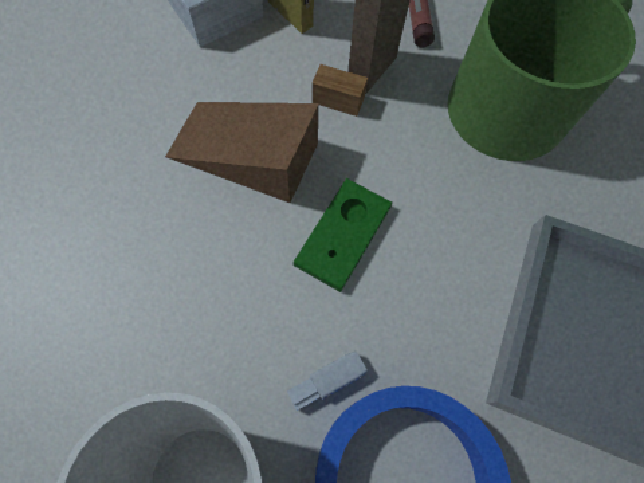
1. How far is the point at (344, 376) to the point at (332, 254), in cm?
7.5 centimetres
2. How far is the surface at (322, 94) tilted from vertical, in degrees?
1 deg
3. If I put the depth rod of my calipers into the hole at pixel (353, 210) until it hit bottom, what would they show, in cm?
0.7 centimetres
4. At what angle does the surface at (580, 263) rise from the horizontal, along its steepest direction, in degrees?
0 deg
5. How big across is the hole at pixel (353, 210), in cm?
1.7 centimetres
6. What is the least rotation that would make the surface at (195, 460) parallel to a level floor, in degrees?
0 deg
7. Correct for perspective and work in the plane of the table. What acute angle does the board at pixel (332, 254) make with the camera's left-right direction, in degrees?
60 deg
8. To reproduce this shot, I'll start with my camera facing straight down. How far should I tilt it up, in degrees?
21 deg
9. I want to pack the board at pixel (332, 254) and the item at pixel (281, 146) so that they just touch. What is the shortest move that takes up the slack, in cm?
2.4 centimetres
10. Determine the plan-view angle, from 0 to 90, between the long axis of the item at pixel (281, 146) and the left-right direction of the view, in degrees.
22 deg
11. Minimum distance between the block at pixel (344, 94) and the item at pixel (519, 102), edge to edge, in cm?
6.0 centimetres
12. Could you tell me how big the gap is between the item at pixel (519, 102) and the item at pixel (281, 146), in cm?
9.6 centimetres
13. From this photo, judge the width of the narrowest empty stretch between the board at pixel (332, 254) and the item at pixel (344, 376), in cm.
3.7 centimetres
